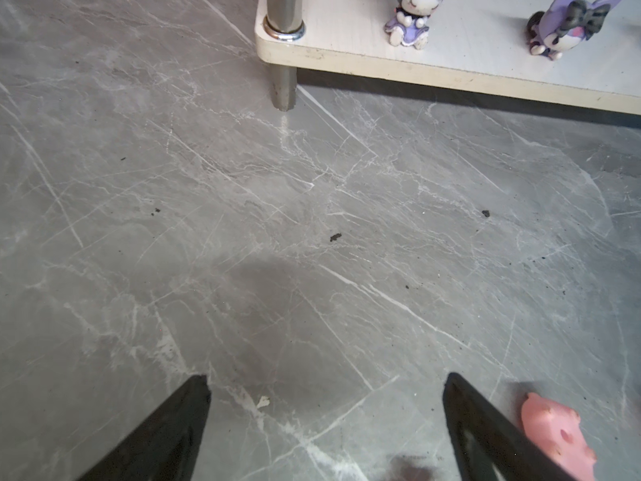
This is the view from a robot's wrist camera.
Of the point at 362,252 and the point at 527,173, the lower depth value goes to the point at 362,252.
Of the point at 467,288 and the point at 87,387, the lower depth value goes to the point at 87,387.
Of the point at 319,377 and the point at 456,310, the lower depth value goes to the point at 319,377.
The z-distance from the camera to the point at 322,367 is 7.2 inches.
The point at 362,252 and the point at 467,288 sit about 3.5 inches from each other.
